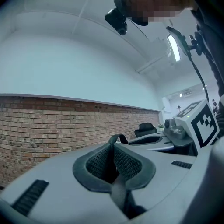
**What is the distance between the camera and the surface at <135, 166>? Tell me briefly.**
In camera coordinates, the surface at <135, 166> has a depth of 0.060 m.

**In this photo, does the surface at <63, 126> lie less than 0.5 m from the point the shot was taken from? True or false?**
false

